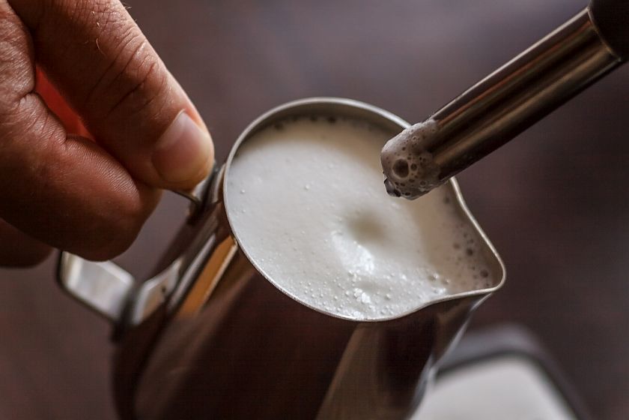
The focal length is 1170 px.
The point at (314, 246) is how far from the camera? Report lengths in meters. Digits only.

0.312

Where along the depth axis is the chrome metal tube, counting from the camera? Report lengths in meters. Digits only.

0.278

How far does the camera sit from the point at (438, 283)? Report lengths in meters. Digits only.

0.320

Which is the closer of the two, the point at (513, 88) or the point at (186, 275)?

point at (513, 88)

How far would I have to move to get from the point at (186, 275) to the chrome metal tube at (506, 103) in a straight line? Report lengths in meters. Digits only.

0.101

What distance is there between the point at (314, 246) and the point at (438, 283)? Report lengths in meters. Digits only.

0.036

